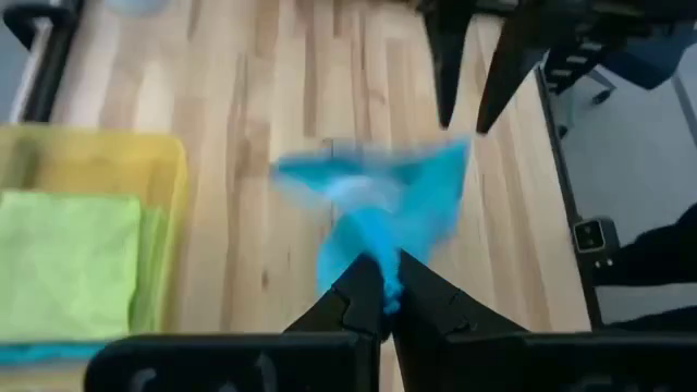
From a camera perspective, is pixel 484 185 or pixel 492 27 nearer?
pixel 484 185

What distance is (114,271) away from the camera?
353 mm

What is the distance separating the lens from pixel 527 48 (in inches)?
7.40

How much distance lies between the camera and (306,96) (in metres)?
0.523

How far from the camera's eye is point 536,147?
57.0 centimetres

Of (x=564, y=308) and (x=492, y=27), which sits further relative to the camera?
(x=492, y=27)

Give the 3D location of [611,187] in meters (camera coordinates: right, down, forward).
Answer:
(1.214, -0.055, 1.629)

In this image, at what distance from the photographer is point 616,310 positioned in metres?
1.392

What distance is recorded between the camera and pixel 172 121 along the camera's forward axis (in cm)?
47.2

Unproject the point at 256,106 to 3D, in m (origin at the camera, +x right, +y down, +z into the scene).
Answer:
(-0.135, -0.133, 0.502)

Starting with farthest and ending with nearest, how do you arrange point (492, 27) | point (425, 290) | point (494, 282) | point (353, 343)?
point (492, 27) > point (494, 282) > point (425, 290) > point (353, 343)

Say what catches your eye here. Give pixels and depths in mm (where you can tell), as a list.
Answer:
- teal towel (381, 207)
- bin (98, 173): 430 mm
- lime towel (70, 261): 347 mm

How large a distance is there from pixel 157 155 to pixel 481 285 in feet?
1.494

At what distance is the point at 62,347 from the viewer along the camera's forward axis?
335mm

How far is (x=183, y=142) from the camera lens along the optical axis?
18.32 inches

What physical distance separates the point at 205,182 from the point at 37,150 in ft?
0.611

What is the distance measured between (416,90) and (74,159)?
48.0cm

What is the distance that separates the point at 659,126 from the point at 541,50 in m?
2.245
